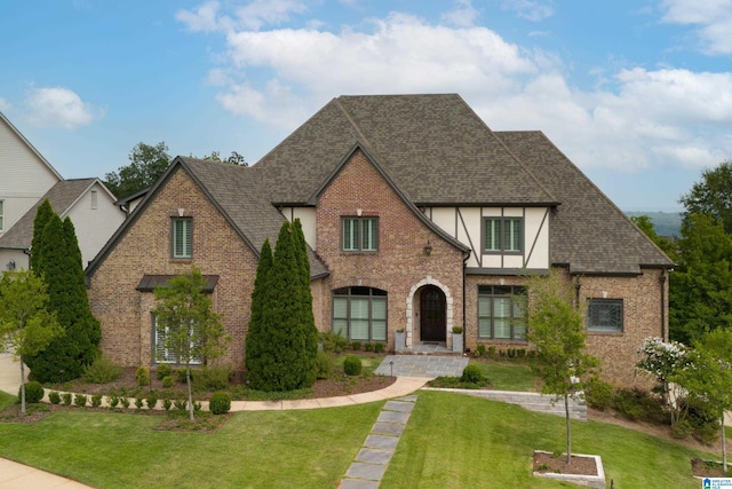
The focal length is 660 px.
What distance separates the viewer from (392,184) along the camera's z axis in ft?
88.7

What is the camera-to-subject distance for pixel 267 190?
96.2ft

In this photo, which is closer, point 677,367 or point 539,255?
point 677,367

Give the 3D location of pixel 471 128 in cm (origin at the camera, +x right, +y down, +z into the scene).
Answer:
(488, -532, 3056)

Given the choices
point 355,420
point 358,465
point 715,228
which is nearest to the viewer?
point 358,465

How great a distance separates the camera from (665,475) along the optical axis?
17078 millimetres

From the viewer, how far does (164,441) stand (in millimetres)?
16641

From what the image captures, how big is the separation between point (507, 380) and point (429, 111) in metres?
14.3

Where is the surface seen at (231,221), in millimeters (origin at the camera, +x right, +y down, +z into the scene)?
(-4753, -809, 23453)

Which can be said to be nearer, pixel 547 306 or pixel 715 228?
pixel 547 306

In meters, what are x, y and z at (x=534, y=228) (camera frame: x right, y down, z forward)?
(7.00, -0.66, 27.50)

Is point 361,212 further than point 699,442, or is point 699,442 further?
point 361,212

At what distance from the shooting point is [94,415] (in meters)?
18.6

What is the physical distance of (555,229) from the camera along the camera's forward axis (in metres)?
28.7

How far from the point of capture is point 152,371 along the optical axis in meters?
23.4

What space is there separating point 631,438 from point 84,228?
28.6m

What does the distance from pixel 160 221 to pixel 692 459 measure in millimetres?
18984

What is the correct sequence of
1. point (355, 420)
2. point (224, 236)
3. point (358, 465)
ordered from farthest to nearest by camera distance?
point (224, 236), point (355, 420), point (358, 465)

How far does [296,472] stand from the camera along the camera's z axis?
48.9 feet

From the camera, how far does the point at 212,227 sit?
23.7 meters

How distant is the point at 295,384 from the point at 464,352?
9.36 meters

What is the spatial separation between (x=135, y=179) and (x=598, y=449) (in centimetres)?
6166

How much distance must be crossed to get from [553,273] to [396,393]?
8777mm
